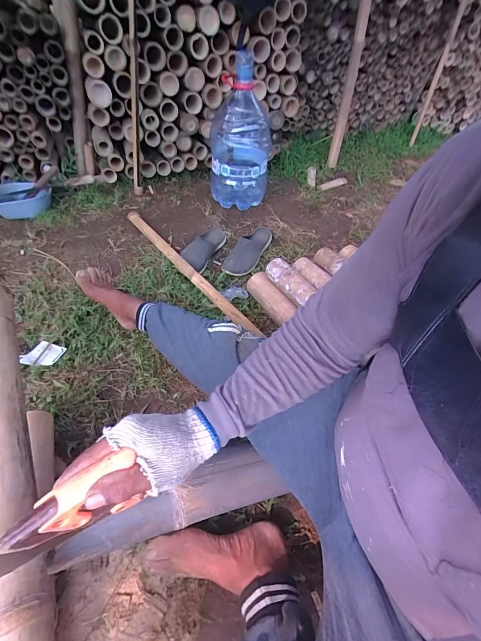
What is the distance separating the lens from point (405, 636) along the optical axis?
28.8 cm

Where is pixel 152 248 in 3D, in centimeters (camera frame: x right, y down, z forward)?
(-33.4, -27.4, 116.1)

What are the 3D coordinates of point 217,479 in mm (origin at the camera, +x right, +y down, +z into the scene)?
(-37, 256, 490)

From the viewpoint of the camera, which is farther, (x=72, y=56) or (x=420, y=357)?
(x=72, y=56)

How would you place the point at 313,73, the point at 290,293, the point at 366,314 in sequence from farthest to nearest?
the point at 313,73
the point at 290,293
the point at 366,314

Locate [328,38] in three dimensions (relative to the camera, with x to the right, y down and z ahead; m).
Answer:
(0.486, -1.566, 1.689)

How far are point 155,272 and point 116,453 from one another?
0.874 metres

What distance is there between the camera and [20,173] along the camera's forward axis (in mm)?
1358

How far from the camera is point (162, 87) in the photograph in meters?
1.336

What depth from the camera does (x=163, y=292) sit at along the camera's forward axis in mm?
1043

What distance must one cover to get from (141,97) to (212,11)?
0.558m

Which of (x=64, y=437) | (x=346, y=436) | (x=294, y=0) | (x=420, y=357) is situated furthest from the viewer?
(x=294, y=0)

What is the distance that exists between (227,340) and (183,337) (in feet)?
0.432

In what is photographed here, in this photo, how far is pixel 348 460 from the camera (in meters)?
0.336

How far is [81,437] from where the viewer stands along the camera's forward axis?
644 millimetres

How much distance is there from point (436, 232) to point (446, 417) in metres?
0.130

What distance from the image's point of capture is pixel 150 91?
1.320 metres

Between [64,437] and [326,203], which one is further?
[326,203]

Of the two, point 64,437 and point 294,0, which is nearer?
point 64,437

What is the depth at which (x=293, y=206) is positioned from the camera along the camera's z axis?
1.478m

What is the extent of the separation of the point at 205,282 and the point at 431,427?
2.749ft

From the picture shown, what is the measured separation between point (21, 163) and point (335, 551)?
1741 mm

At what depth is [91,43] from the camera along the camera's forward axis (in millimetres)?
1159
